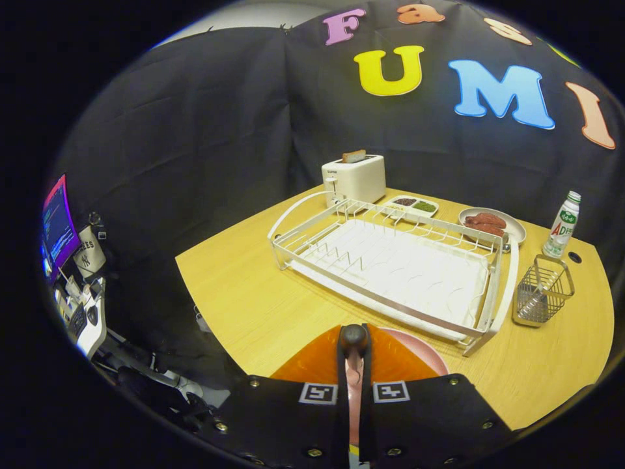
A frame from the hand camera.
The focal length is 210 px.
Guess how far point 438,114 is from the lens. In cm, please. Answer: 52.3
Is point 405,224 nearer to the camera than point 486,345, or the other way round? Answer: point 486,345
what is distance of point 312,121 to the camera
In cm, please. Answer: 92.3
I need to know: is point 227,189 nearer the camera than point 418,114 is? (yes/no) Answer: no
